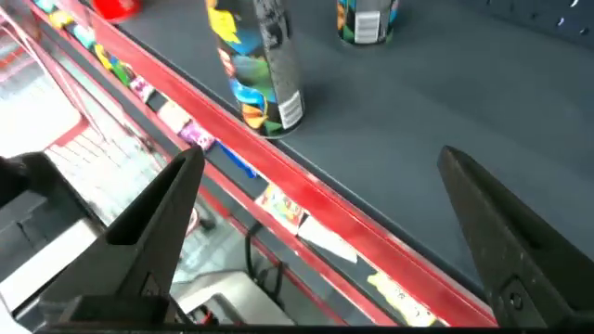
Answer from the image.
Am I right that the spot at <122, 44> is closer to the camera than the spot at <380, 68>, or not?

no

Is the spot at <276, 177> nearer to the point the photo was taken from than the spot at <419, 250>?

no

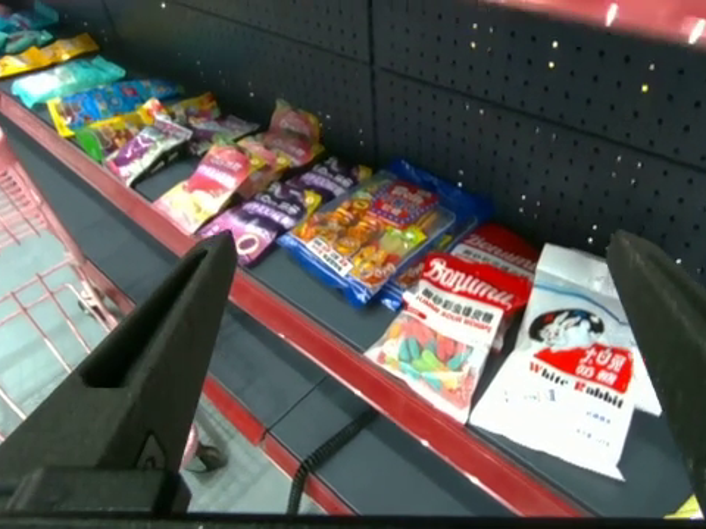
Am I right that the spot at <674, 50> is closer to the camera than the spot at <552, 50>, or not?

yes

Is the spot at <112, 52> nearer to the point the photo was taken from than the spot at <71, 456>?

no

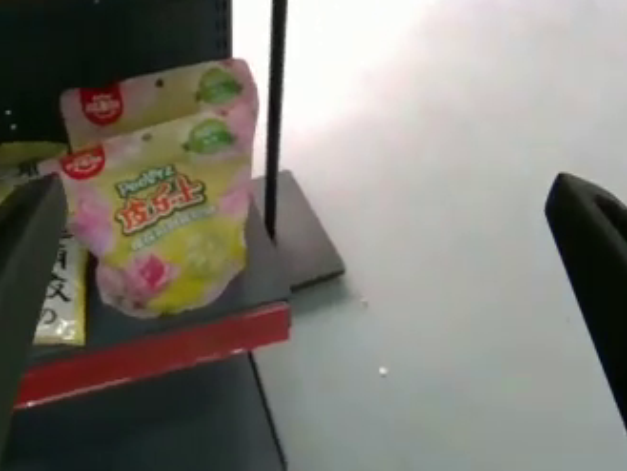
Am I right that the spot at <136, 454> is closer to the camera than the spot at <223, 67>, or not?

no

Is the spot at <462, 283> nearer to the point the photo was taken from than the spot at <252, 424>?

no

